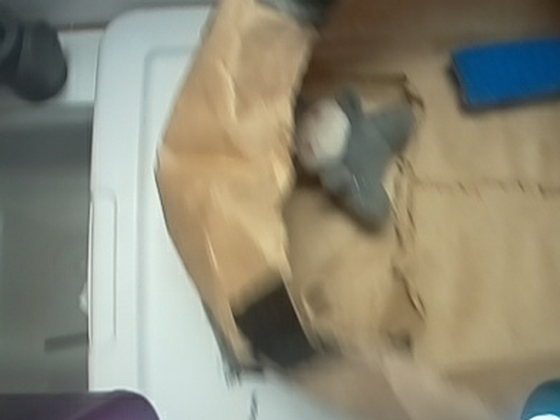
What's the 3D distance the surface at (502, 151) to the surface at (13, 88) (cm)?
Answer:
28.0 centimeters.
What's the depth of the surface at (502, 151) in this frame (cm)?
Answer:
24.6 centimeters.
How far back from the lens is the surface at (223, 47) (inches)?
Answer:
6.1 inches.
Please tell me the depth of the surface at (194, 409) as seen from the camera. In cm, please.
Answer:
23.6 centimeters.
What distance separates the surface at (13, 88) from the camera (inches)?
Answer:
11.2 inches.
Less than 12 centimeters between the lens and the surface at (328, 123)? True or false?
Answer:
False.
